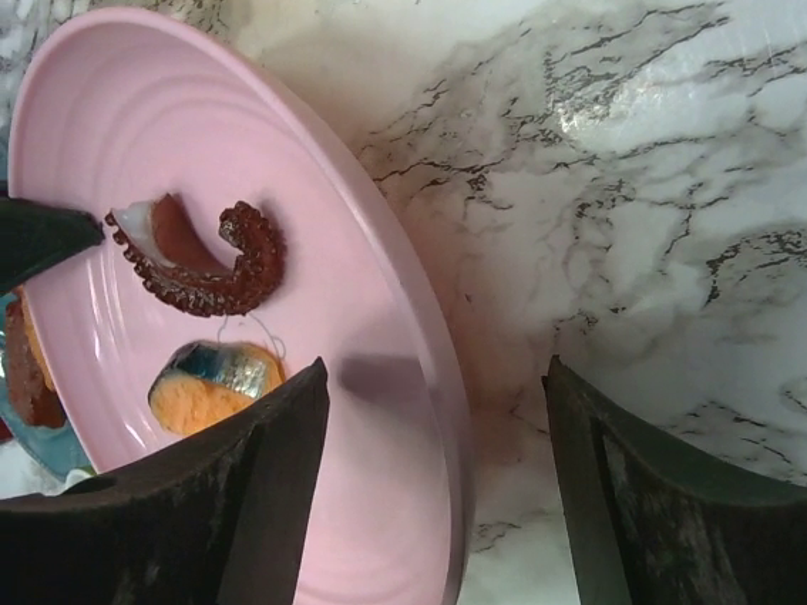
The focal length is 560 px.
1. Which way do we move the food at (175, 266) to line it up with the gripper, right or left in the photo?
right
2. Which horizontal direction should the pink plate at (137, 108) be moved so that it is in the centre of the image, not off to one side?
right
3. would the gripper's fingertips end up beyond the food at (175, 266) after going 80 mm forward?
yes
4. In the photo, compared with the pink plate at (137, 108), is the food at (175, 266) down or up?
down
